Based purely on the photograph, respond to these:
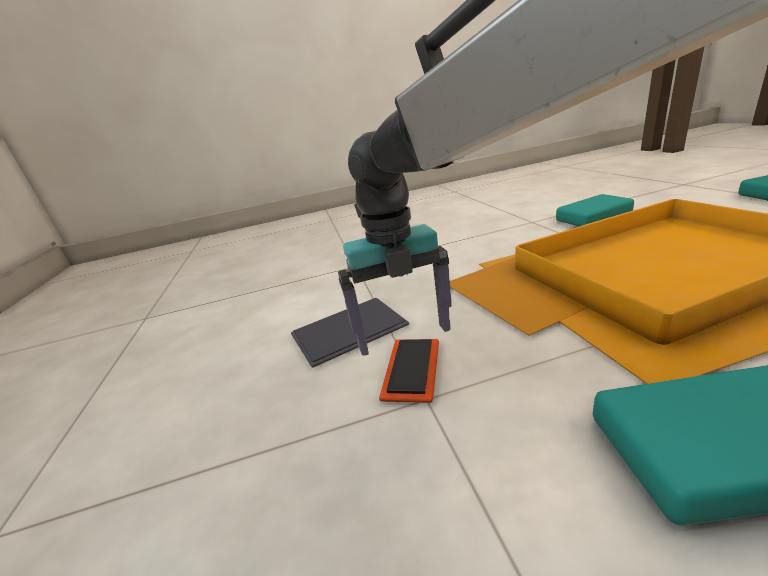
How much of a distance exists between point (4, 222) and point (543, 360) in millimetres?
1937

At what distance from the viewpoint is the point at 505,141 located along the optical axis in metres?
2.050

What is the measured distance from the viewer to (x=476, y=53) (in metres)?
0.280

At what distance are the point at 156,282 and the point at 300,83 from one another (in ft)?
3.612

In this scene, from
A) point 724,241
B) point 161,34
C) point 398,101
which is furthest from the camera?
point 161,34

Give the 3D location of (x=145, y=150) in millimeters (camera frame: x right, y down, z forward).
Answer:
(-1077, -621, 1640)

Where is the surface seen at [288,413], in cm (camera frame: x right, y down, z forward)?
(-15.5, 20.3, 58.9)

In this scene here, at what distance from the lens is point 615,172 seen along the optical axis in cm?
157.6

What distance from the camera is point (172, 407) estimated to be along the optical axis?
64.8 centimetres

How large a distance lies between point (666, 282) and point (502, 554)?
2.124ft

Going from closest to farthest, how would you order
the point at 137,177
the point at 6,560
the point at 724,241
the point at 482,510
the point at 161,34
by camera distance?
the point at 482,510, the point at 6,560, the point at 724,241, the point at 161,34, the point at 137,177

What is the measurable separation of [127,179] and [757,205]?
233.7 cm

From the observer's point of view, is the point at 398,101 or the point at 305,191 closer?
the point at 398,101

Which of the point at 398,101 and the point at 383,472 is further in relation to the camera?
the point at 383,472

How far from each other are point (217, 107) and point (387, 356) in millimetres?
1548

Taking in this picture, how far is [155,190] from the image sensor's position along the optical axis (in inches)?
67.44

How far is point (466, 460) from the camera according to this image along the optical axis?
46.4cm

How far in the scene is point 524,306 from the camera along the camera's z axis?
2.449 ft

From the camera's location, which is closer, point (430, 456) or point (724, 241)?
point (430, 456)

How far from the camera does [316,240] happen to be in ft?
4.561

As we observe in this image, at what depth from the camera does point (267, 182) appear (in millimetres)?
1822

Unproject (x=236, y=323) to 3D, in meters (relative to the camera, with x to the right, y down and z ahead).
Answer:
(-0.363, 0.087, 0.893)

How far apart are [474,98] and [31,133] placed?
2029mm
